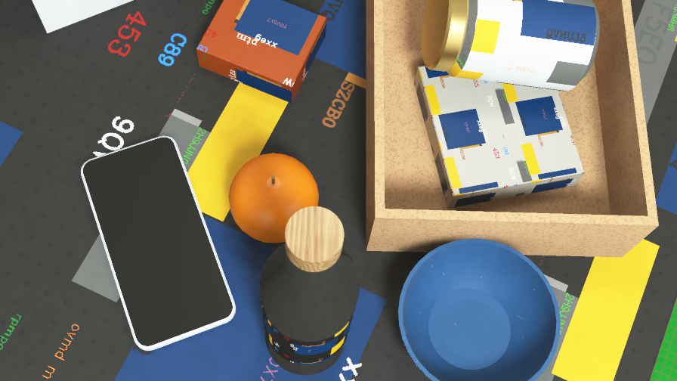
<question>Could you estimate how far the jar seen at <512, 41> is from the camera? Reply in plain English.</question>
<answer>The distance from the camera to the jar seen at <512, 41> is 65.6 cm.</answer>
<question>Could you estimate how far the box seen at <496, 137> is from the camera? Reply in plain English.</question>
<answer>The distance from the camera to the box seen at <496, 137> is 70.8 cm.</answer>
<question>The bowl seen at <478, 314> is how far from the camera? Reply in plain English.</question>
<answer>Judging by eye, the bowl seen at <478, 314> is 68.4 cm from the camera.</answer>
<question>Work out how far the box seen at <496, 137> is from the bowl seen at <478, 314>. Reply in plain English.</question>
<answer>The actual distance between the box seen at <496, 137> and the bowl seen at <478, 314> is close to 13.7 cm.</answer>
<question>Work out how far the phone seen at <157, 243> is from the camera's viewpoint. Reply in plain English.</question>
<answer>From the viewpoint of this photo, the phone seen at <157, 243> is 68.6 cm away.</answer>
<question>If I drew a straight line from the jar seen at <512, 41> to the phone seen at <157, 243>, how long would it be? Reply in plain English.</question>
<answer>The straight-line distance between the jar seen at <512, 41> and the phone seen at <157, 243> is 30.1 cm.</answer>
<question>Need depth of point <272, 323> from the camera. Reply in plain English.</question>
<answer>Point <272, 323> has a depth from the camera of 55.5 cm.</answer>
<question>What depth does the camera see point <504, 310> at? Reply in plain English.</question>
<answer>In camera coordinates, point <504, 310> has a depth of 68.5 cm.</answer>
